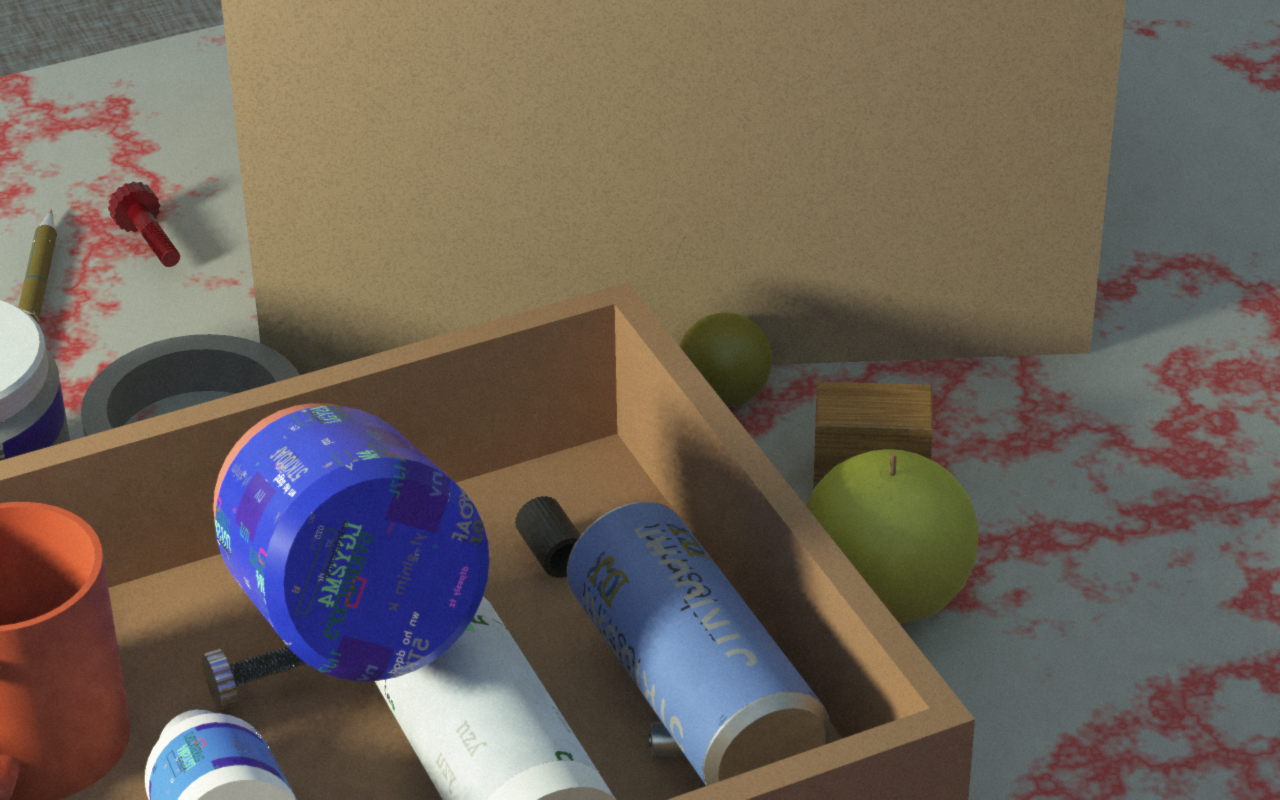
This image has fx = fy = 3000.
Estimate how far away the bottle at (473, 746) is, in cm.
113.3
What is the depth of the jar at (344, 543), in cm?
108.7
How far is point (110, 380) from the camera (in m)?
1.337
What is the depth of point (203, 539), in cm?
126.7
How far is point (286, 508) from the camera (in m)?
1.084
